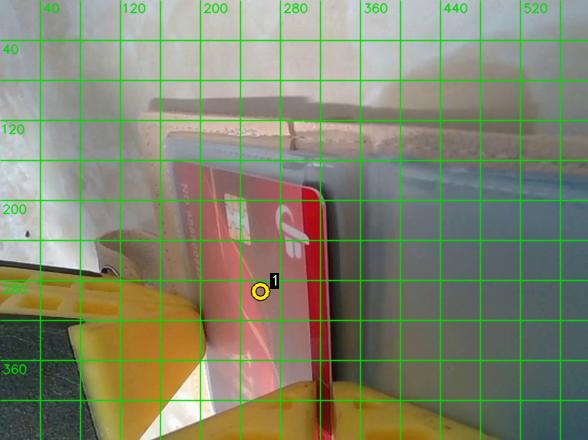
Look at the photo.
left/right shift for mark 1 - Left 1.5 centimetres
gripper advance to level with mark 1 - 1.4 centimetres
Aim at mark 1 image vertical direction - Up
